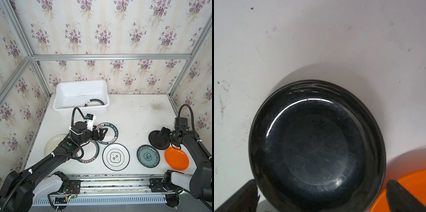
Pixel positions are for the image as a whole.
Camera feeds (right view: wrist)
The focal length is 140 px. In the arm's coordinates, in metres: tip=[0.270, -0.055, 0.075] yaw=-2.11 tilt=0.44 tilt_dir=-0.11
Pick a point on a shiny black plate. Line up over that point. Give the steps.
Shiny black plate: at (312, 147)
Where the gripper would land: (331, 150)
Error right in the picture ≈ -0.022 m
Error up in the picture ≈ 0.001 m
Picture right, in the arm's axes = (cos(yaw), sin(yaw)) = (cos(-2.11), sin(-2.11)) = (-0.513, -0.858)
Picture up, in the arm's axes = (-sin(yaw), cos(yaw)) = (0.858, -0.513)
Move = error right × picture right + error up × picture up = -0.022 × (-0.513, -0.858) + 0.001 × (0.858, -0.513) = (0.012, 0.018) m
Target = tip + move = (0.270, -0.055) + (0.012, 0.018) = (0.282, -0.037) m
Length of the move = √(0.012² + 0.018²) = 0.022 m
Lined up to begin with (within 0.02 m)? 0.022 ≥ 0.02, so no
